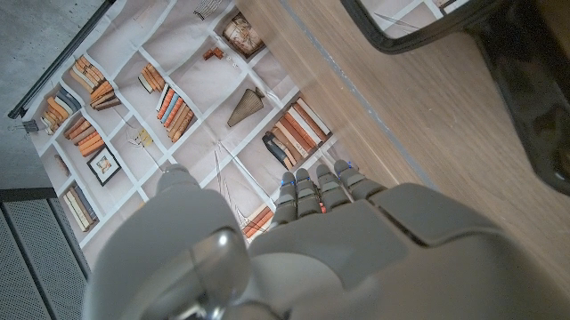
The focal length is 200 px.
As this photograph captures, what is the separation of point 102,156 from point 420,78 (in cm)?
88.5

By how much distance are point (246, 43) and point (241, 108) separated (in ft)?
0.622

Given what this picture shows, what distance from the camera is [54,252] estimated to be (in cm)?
108.3

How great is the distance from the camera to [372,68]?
0.218 m

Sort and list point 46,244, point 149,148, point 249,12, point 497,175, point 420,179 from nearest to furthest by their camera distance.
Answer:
point 497,175 → point 420,179 → point 249,12 → point 149,148 → point 46,244

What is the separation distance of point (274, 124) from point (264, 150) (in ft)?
0.253

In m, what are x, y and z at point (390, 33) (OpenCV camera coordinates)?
(0.092, -0.102, 0.166)

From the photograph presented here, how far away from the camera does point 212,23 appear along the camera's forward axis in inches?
25.19

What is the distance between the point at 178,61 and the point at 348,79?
0.602 metres

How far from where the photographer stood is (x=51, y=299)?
97.1 centimetres

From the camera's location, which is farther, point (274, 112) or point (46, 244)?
point (46, 244)

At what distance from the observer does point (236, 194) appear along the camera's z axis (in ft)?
1.884

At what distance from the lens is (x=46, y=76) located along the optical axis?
2.526 feet

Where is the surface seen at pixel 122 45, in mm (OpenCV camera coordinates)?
(-564, -393, 707)

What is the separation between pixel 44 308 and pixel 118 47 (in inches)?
46.01

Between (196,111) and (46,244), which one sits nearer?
(196,111)

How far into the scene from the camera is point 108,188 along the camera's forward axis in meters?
0.658

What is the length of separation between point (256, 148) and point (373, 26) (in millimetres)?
438

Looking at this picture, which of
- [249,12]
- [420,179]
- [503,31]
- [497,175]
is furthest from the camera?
[249,12]

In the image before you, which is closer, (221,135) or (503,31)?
(503,31)

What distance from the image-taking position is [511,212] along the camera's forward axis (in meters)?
0.175

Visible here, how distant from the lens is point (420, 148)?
0.234m

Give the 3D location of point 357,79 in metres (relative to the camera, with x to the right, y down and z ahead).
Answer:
(0.101, -0.104, 0.261)
